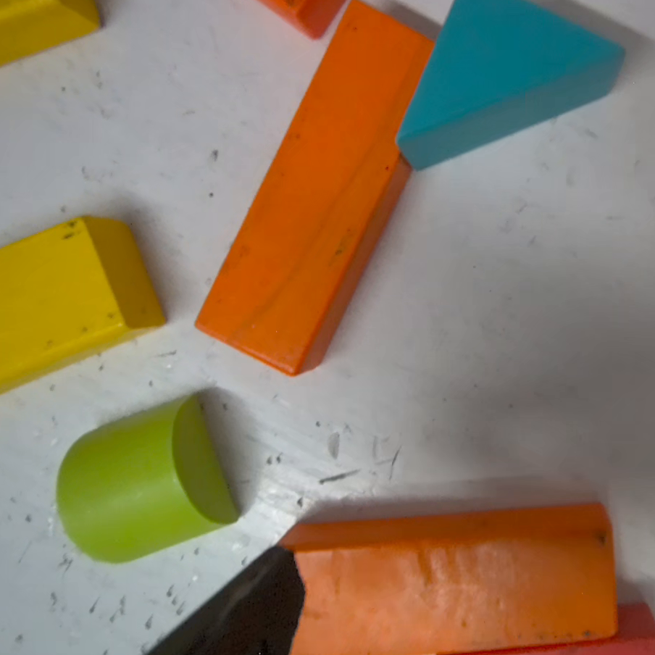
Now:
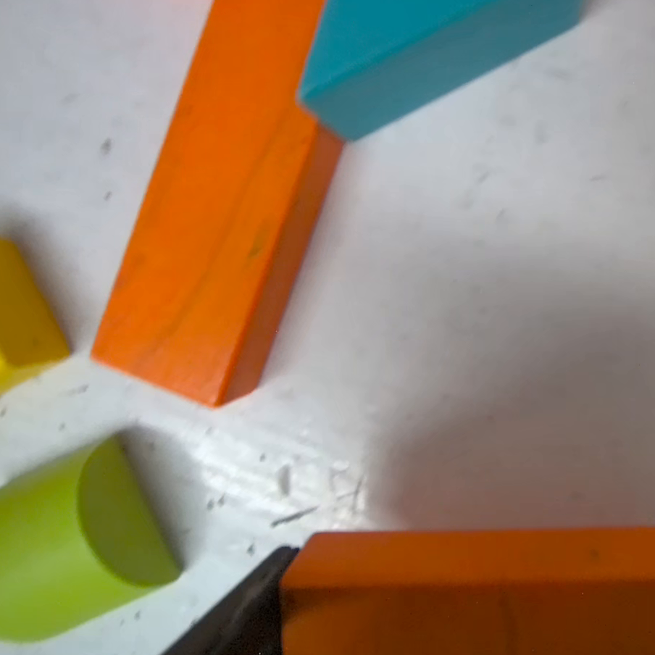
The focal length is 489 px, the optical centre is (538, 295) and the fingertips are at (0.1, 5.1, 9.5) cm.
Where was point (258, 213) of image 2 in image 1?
[344, 221]
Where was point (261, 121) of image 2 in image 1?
[355, 150]
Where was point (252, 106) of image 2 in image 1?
[349, 137]
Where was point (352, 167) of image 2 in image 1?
[416, 190]
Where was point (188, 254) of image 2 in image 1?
[285, 250]
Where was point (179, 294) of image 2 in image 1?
[274, 281]
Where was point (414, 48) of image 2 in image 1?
[488, 110]
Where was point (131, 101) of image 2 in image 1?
[239, 120]
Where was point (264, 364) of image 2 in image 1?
[328, 346]
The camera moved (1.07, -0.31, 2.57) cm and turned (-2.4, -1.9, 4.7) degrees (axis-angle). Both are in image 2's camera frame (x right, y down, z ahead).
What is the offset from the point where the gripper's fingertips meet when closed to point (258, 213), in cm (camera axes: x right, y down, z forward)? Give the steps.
Same point in image 1: (344, 221)
Lens distortion: small
With the camera's turn undone = (344, 221) rotated by (2.4, 1.9, -4.7) degrees = (355, 216)
Parallax in x = 355 - 258 = 97 px
Pixels from centre = 355 - 538 = -183 px
Depth = (focal length * move right - pixels from centre * move ahead) / parallax = (489 * 1.07 - (-183) * 2.57) / 97 = (523.23 - (-470.31)) / 97 = 993.54 / 97 = 10.2 cm
Right of the camera = (x - centre x) * depth / focal length = (258 - 538) * 10.2 / 489 = -5.8 cm
Down from the camera = (y - centre y) * depth / focal length = (213 - 295) * 10.2 / 489 = -1.7 cm
From the fingertips = (right, down, depth) - fingertips = (-5.8, -1.7, 10.2) - (0.1, 5.1, 9.5) = (-5.9, -6.8, 0.7) cm
Between the fingers? no
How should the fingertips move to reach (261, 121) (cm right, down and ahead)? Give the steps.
Same point in image 1: (355, 150)
Lens distortion: small
With the camera's turn undone = (355, 150) rotated by (2.4, 1.9, -4.7) degrees = (359, 144)
Parallax in x = 359 - 261 = 98 px
Pixels from centre = 359 - 538 = -179 px
Depth = (focal length * move right - pixels from centre * move ahead) / parallax = (489 * 1.07 - (-179) * 2.57) / 98 = (523.23 - (-460.03)) / 98 = 983.26 / 98 = 10.0 cm
Right of the camera ~ -5.7 cm
Down from the camera ~ -3.3 cm
From the fingertips = (right, down, depth) - fingertips = (-5.7, -3.3, 10.0) - (0.1, 5.1, 9.5) = (-5.8, -8.4, 0.5) cm
Between the fingers? no
